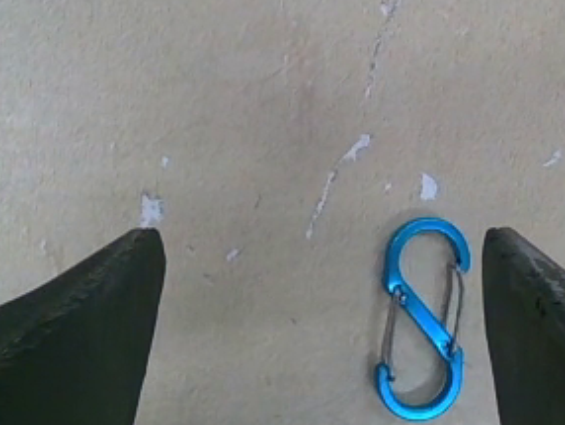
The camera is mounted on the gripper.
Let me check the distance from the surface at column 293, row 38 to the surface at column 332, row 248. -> Best guess: 54 millimeters.
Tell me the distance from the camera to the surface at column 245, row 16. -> Around 191 millimeters.
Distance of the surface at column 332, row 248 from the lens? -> 199 millimeters.
